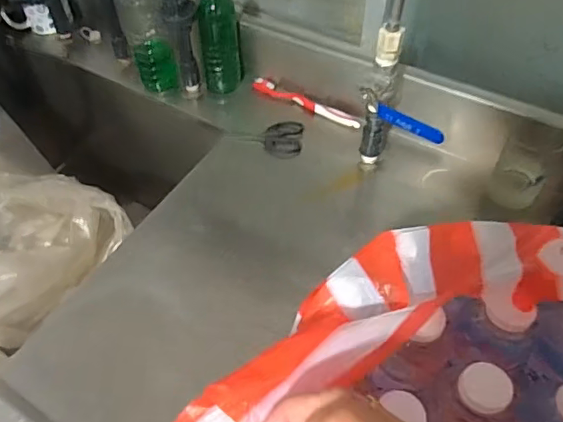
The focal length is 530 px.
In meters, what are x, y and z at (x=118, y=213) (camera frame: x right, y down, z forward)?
(-0.221, 0.004, 0.704)

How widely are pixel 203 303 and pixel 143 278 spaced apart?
0.252 feet

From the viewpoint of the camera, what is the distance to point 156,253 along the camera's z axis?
0.628m

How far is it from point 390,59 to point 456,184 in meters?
0.195

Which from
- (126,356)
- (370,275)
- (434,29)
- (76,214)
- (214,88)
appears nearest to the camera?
(370,275)

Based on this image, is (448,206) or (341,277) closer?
(341,277)

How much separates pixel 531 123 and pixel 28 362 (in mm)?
621

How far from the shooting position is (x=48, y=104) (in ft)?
3.330

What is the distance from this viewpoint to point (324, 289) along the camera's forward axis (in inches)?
15.50

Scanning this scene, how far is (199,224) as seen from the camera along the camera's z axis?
2.162 feet

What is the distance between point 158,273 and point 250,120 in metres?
0.332

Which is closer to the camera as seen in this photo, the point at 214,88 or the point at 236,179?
the point at 236,179

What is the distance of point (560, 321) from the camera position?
1.323 feet

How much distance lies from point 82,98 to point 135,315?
0.537 meters

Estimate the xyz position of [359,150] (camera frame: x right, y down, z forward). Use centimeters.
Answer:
(10.7, -8.4, 74.2)

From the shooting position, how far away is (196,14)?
76.0cm

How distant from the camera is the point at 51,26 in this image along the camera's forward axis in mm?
953

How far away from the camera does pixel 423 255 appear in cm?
40.7

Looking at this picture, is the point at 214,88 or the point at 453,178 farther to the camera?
the point at 214,88

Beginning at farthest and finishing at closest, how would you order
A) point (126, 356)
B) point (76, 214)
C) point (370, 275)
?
point (76, 214) > point (126, 356) > point (370, 275)

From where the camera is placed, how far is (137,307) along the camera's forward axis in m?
0.596

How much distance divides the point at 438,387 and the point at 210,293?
11.41 inches

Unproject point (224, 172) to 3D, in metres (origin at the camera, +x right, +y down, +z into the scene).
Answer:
(-0.076, -0.051, 0.704)
